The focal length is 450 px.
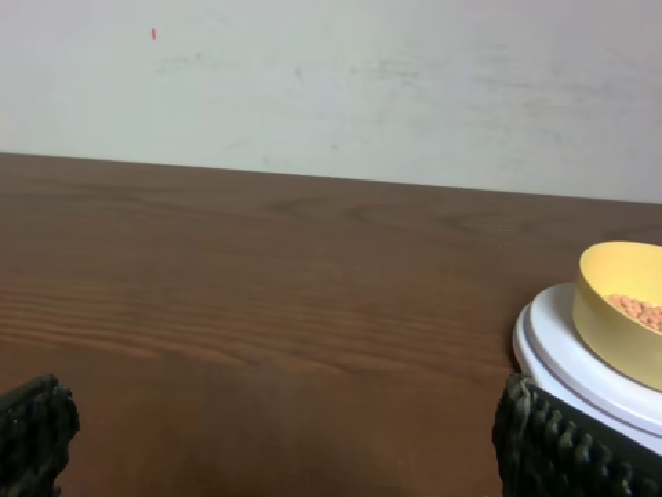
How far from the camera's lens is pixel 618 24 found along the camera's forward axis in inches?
21.12

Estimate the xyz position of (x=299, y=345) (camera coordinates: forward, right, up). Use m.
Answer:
(0.336, -0.024, -0.073)

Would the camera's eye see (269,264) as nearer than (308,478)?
No

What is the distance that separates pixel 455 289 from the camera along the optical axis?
418 millimetres

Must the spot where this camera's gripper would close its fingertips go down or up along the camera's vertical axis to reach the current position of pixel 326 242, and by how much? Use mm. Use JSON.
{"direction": "up", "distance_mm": 40}

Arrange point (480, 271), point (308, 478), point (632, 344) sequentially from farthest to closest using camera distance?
point (480, 271)
point (632, 344)
point (308, 478)

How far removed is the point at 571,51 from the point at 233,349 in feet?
1.70

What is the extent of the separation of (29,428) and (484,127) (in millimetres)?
602

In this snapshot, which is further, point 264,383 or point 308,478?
point 264,383

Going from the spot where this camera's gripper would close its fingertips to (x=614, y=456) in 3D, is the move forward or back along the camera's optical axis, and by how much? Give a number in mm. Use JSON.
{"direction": "back", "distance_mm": 27}

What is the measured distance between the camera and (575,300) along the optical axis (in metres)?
0.32

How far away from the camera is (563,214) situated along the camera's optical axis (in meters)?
0.58

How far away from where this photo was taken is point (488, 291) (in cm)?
41.9

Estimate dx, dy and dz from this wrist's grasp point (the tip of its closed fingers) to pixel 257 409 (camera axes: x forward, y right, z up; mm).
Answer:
(189, -38, -69)

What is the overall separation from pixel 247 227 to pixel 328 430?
256mm

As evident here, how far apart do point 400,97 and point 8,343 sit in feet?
1.59

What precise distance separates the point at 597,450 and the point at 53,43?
65.3 centimetres

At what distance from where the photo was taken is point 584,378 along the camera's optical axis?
291mm

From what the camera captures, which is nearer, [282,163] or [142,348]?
[142,348]

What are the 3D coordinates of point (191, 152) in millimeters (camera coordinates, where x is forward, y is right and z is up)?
(593, -191, 130)

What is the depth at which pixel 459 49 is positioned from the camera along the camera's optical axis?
53.8 centimetres

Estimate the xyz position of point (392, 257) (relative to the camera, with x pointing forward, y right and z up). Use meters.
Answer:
(0.453, 0.060, -0.009)

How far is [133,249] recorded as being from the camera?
0.42m

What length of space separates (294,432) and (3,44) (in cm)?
58.4

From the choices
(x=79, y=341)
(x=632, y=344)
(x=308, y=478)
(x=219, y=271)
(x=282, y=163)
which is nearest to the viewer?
(x=308, y=478)

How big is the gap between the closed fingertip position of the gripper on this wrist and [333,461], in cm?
18.9

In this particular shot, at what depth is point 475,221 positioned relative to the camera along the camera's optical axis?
537 mm
